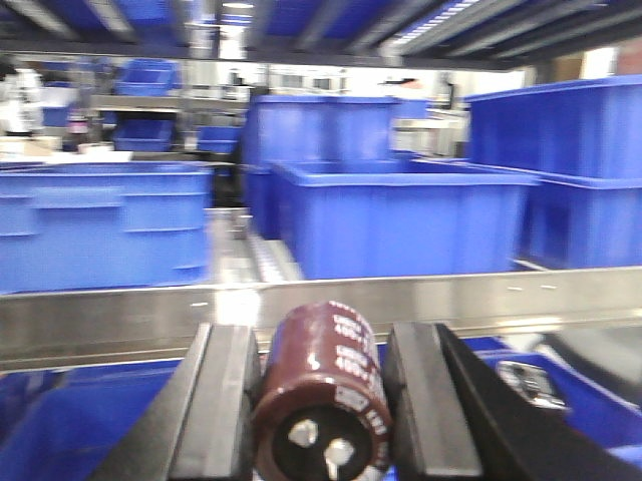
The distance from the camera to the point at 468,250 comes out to 76.4 cm.
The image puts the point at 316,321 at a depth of 12.0 cm.
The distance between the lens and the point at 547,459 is 6.7 cm.
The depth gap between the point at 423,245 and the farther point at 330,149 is 49.1 cm.
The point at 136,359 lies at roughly 63.8 cm from the camera.
